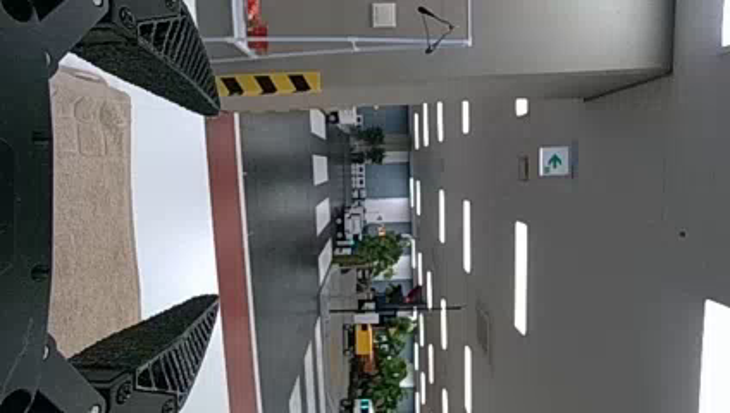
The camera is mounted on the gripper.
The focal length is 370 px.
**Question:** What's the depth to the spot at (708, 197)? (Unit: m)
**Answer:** ~1.796 metres

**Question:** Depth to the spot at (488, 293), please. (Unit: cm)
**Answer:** ~557.8 centimetres

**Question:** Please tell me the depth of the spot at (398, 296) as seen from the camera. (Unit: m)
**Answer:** ~7.097 metres

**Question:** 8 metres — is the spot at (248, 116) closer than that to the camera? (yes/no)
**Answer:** Yes

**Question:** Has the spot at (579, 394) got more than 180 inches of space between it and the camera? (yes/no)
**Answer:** No

